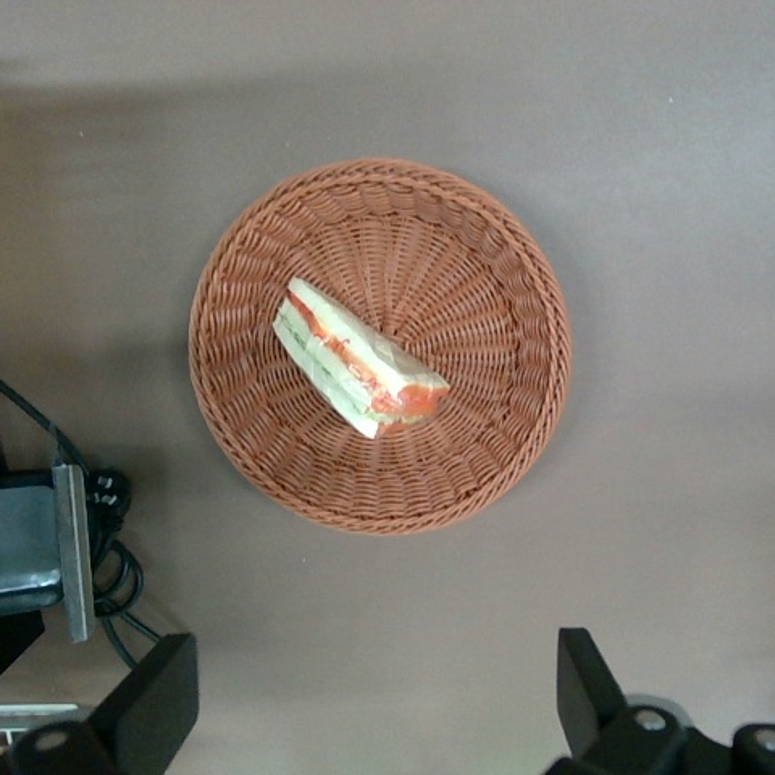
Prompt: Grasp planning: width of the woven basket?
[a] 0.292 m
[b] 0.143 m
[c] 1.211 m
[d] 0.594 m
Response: a

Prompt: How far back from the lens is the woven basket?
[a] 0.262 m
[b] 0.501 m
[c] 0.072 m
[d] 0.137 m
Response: b

